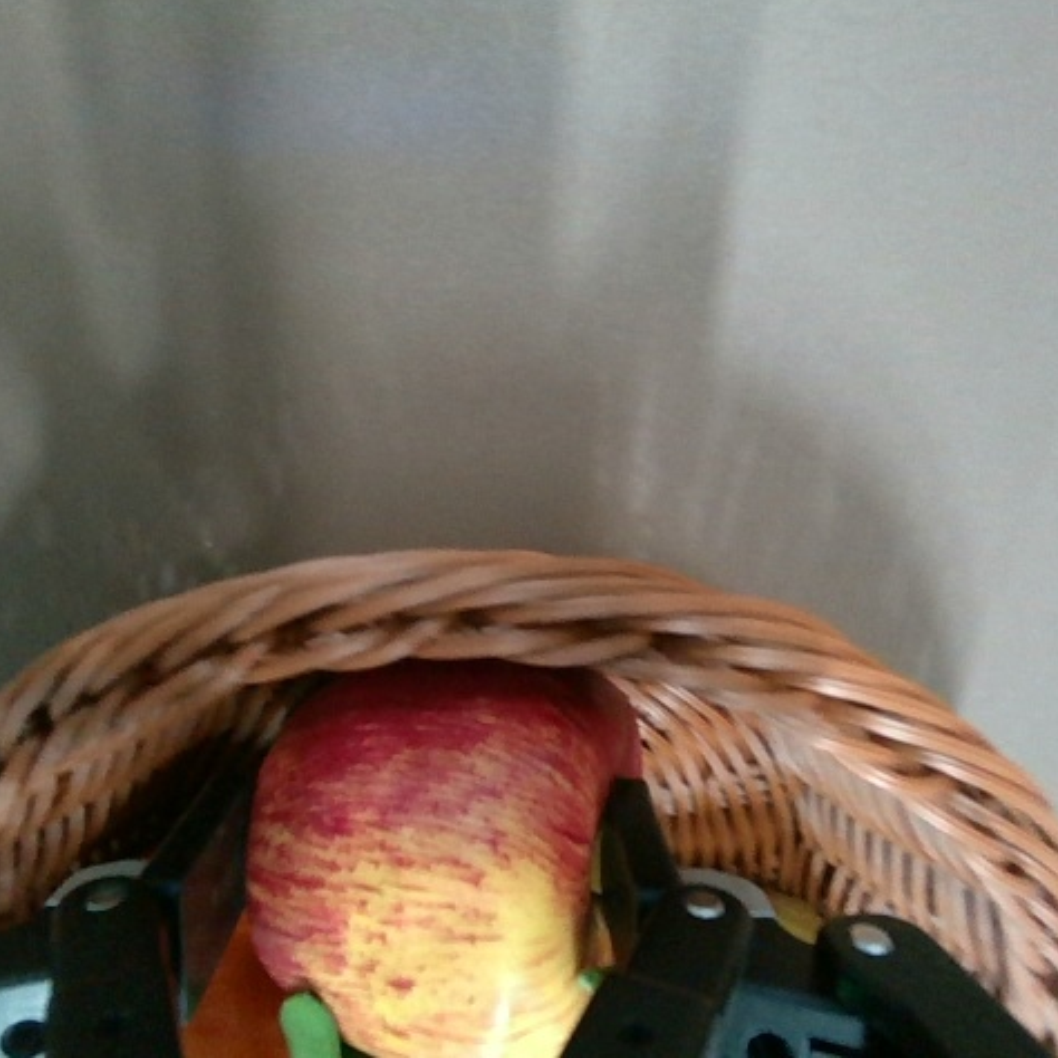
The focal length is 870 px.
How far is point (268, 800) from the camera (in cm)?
14.0
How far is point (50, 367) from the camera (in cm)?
17.5
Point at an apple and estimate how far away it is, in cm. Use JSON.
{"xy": [431, 795], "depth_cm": 13.1}
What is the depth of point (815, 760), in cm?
17.7
